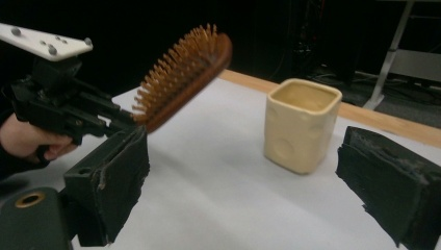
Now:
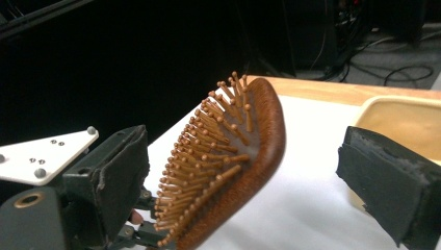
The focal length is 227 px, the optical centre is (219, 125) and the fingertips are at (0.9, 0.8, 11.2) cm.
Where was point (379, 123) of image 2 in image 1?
[293, 100]
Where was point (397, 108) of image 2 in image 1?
[304, 90]
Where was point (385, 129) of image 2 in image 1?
[296, 105]
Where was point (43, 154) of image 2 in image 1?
[50, 42]
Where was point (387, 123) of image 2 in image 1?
[298, 101]
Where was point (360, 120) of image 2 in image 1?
[276, 92]
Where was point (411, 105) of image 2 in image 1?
[312, 88]
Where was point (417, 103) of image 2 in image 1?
[315, 87]
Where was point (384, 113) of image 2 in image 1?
[297, 93]
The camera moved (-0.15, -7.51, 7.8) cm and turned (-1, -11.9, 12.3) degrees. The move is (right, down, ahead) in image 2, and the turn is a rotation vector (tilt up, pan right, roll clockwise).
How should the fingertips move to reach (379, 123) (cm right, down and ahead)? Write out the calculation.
Same point in image 1: (293, 100)
Lens distortion: small
Without the rotation = (293, 100) rotated by (1, 11.9, -12.3) degrees = (341, 71)
Disparity in y = 71 - 123 = -52 px
Pixels from centre = 71 - 125 = -54 px
Depth = (focal length * move down - pixels from centre * move ahead) / disparity = (227 * (-7.51) - (-54) * 7.8) / (-52) = (-1704.77 - (-421.2)) / (-52) = -1283.57 / (-52) = 24.7 cm
Right of the camera ≈ 17.6 cm
Down from the camera ≈ -0.2 cm
From the fingertips = (right, down, depth) - fingertips = (17.6, -0.2, 24.7) - (0.9, 0.8, 11.2) = (16.7, -1.0, 13.5) cm
Between the fingers? no
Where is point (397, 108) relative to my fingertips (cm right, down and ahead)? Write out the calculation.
Same point in image 1: (304, 90)
Lens distortion: small
Without the rotation = (304, 90) rotated by (1, 11.9, -12.3) degrees = (352, 57)
Disparity in y = 57 - 108 = -51 px
Pixels from centre = 57 - 125 = -68 px
Depth = (focal length * move down - pixels from centre * move ahead) / disparity = (227 * (-7.51) - (-68) * 7.8) / (-51) = (-1704.77 - (-530.4)) / (-51) = -1174.37 / (-51) = 23.0 cm
Right of the camera ≈ 18.3 cm
Down from the camera ≈ -1.7 cm
From the fingertips = (right, down, depth) - fingertips = (18.3, -1.7, 23.0) - (0.9, 0.8, 11.2) = (17.4, -2.5, 11.8) cm
Between the fingers? no
